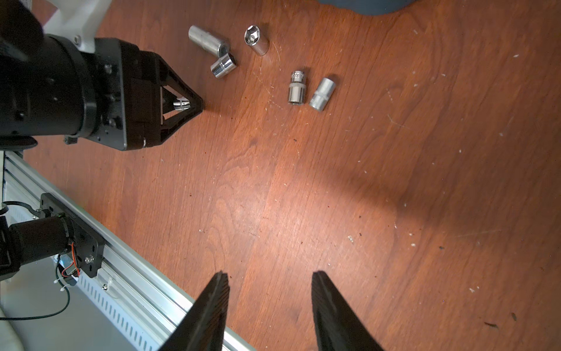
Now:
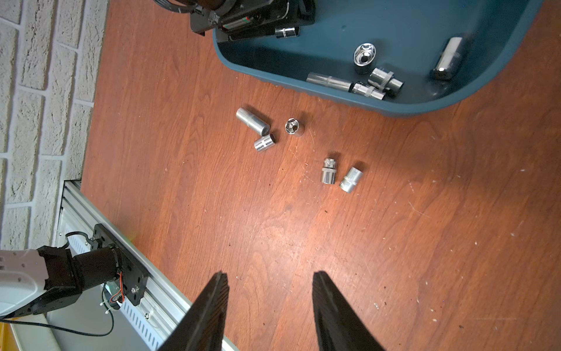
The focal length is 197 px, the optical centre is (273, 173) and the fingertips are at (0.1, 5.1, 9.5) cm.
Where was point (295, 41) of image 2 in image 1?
out of view
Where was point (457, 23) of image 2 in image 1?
out of view
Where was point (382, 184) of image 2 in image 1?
[357, 97]
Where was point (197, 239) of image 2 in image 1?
[154, 195]
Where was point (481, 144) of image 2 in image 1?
[470, 31]
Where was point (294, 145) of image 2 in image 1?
[257, 67]
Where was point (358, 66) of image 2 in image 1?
out of view
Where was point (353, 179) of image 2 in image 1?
[324, 92]
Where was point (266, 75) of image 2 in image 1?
out of view
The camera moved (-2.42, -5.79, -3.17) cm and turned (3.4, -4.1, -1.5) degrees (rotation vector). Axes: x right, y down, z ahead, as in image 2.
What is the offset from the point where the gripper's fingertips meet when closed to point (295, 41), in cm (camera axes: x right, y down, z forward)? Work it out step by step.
Same point in image 1: out of view, so can't triangulate
Depth by eye ≈ 23.4 cm
Right of the camera ≈ 2.7 cm
Down from the camera ≈ -14.6 cm
From the fingertips = (right, down, depth) − fingertips = (2.7, -14.6, 23.4) − (0.1, 5.1, 9.5) = (2.6, -19.7, 13.9) cm
If I closed now, would that point be between the fingertips? no
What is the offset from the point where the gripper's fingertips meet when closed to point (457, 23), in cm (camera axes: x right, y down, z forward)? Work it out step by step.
Same point in image 1: out of view, so can't triangulate
Depth by eye ≈ 16.9 cm
Right of the camera ≈ 15.9 cm
Down from the camera ≈ -12.0 cm
From the fingertips = (right, down, depth) − fingertips = (15.9, -12.0, 16.9) − (0.1, 5.1, 9.5) = (15.8, -17.1, 7.4) cm
If I closed now, would that point be between the fingertips? no
